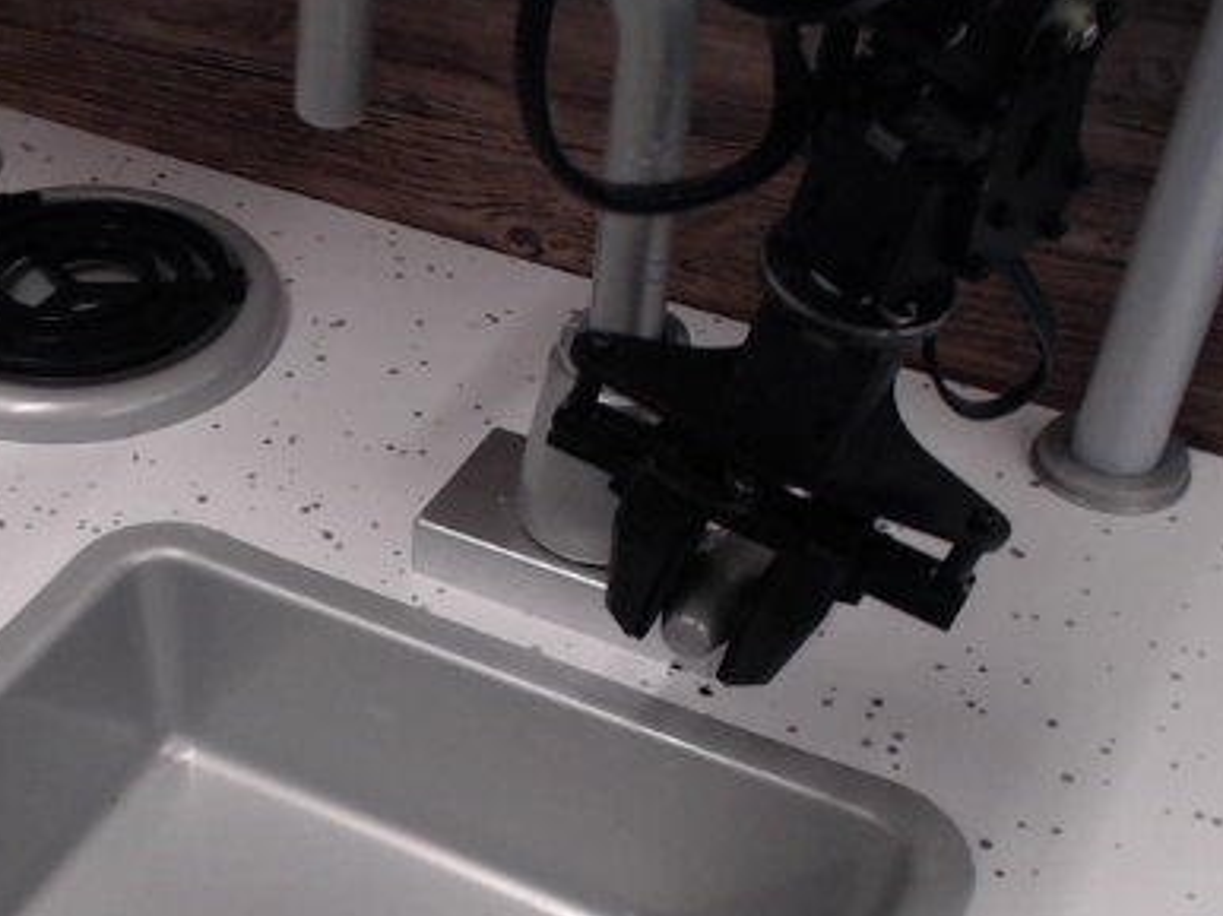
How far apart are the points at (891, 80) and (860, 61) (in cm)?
0.9
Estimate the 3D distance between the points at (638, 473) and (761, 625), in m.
0.047
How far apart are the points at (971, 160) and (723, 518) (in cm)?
10.6
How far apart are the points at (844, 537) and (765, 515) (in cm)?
1.9
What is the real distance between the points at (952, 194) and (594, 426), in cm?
10.5
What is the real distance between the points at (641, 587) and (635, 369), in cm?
5.4
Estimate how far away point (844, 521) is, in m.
0.424
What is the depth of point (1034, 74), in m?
0.330
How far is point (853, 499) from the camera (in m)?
0.414
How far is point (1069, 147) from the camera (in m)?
0.362
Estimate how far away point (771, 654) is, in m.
0.449
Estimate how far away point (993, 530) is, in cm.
41.3
